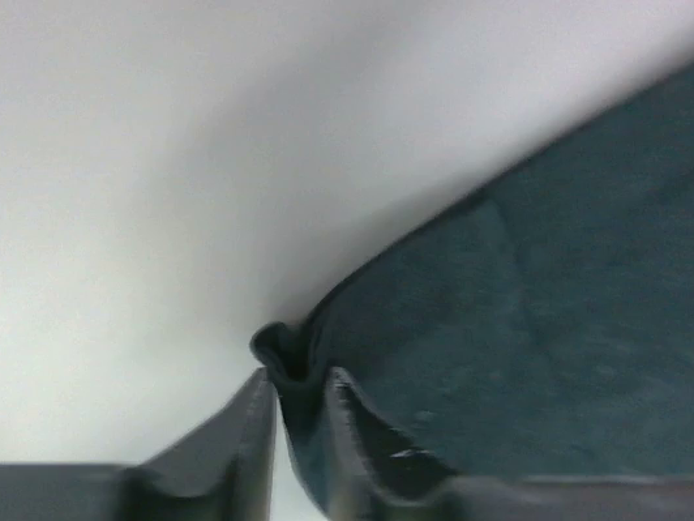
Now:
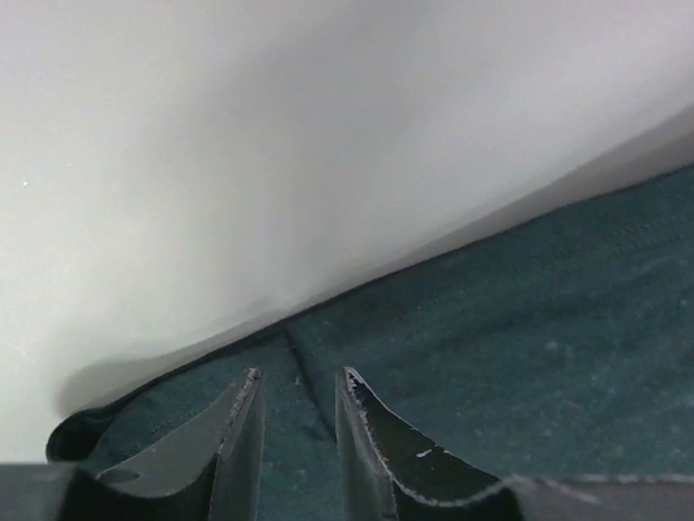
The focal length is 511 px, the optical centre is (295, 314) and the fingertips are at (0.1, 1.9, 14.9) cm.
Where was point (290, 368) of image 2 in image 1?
[498, 237]
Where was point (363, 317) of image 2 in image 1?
[571, 169]
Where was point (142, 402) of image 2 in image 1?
[344, 299]
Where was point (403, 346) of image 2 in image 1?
[612, 202]
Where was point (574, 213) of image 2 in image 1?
out of view
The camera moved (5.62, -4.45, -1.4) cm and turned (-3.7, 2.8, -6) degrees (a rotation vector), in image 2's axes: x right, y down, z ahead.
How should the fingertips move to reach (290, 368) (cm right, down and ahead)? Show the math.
Same point in image 1: (498, 237)
Lens distortion: small
With the camera's turn undone = (498, 237) rotated by (3.7, -2.8, 6) degrees = (480, 225)
Shift in x = 480 - 290 = 190 px
Pixels from centre = 480 - 295 = 185 px
Depth = (focal length · move right - pixels from centre · move ahead) / shift = (511 · 5.62 - 185 · (-1.4)) / 190 = (2871.82 - (-259)) / 190 = 3130.82 / 190 = 16.5 cm
Right of the camera = (x - centre x) · depth / focal length = (290 - 295) · 16.5 / 511 = -0.2 cm
Down from the camera = (y - centre y) · depth / focal length = (368 - 314) · 16.5 / 511 = 1.7 cm
Offset = (right, down, depth) - fingertips = (-0.2, 1.7, 16.5) - (0.1, 1.9, 14.9) = (-0.3, -0.2, 1.6) cm
Between the fingers? maybe
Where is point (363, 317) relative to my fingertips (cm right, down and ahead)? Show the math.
Same point in image 1: (571, 169)
Lens distortion: small
With the camera's turn undone = (571, 169) rotated by (3.7, -2.8, 6) degrees = (559, 165)
Shift in x = 559 - 363 = 196 px
Pixels from centre = 559 - 295 = 264 px
Depth = (focal length · move right - pixels from centre · move ahead) / shift = (511 · 5.62 - 264 · (-1.4)) / 196 = (2871.82 - (-369.6)) / 196 = 3241.42 / 196 = 16.5 cm
Right of the camera = (x - centre x) · depth / focal length = (363 - 295) · 16.5 / 511 = 2.2 cm
Down from the camera = (y - centre y) · depth / focal length = (317 - 314) · 16.5 / 511 = 0.1 cm
Offset = (right, down, depth) - fingertips = (2.2, 0.1, 16.5) - (0.1, 1.9, 14.9) = (2.1, -1.8, 1.6) cm
Between the fingers? no
